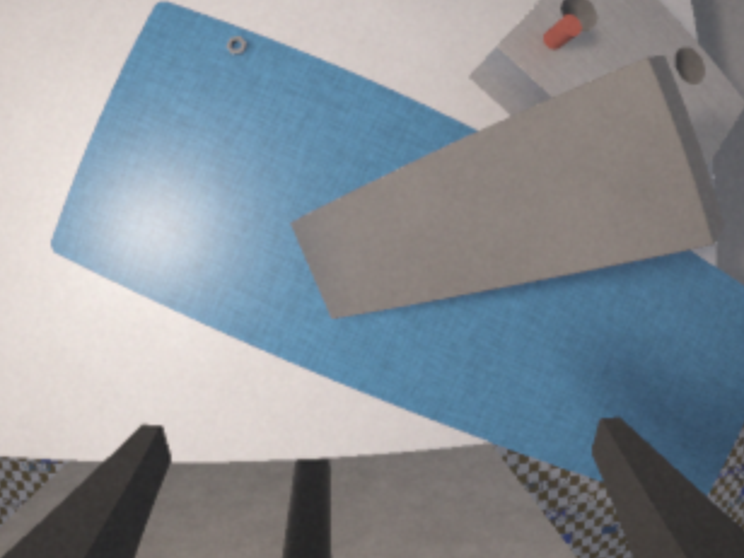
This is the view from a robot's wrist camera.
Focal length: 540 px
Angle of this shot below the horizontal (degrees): 83
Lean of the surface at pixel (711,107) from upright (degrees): 90
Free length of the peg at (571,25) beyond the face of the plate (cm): 3
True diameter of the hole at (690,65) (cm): 3
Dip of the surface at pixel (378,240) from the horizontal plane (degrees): 54
